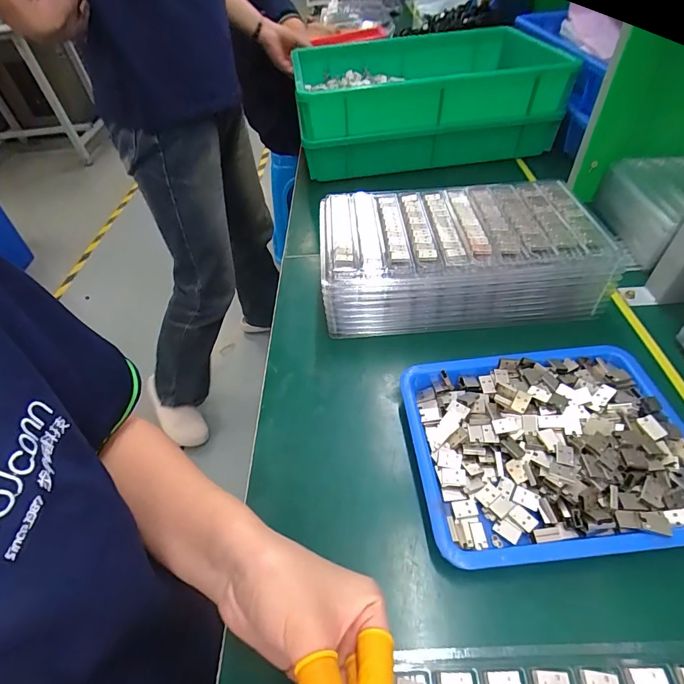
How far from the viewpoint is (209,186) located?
871mm

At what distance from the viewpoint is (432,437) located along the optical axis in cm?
33.9

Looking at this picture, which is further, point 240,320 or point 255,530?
point 240,320

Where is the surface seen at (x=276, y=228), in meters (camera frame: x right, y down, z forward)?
(-0.292, -0.506, 1.783)

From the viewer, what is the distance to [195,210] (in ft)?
2.820

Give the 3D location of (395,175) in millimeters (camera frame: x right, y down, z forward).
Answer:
(94, -292, 704)

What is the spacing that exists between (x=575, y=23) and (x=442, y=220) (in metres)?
0.538

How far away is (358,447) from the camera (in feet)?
1.171

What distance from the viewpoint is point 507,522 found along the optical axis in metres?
0.298

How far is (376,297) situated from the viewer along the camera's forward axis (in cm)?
40.8

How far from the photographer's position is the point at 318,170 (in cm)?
69.7

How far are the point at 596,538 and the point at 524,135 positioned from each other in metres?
0.616

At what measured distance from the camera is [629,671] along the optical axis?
238 mm

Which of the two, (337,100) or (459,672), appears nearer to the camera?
(459,672)

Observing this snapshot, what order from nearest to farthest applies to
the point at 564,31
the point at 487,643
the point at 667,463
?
the point at 487,643 → the point at 667,463 → the point at 564,31

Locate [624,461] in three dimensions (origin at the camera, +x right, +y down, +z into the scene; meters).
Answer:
(0.207, 0.087, 0.294)

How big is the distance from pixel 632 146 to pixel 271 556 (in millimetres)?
632

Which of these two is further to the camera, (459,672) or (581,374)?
(581,374)

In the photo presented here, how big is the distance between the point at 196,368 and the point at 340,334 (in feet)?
2.841

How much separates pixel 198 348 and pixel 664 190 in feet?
3.533

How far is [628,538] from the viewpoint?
0.268m

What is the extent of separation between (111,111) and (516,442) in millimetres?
846

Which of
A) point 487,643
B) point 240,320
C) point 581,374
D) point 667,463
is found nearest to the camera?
point 487,643
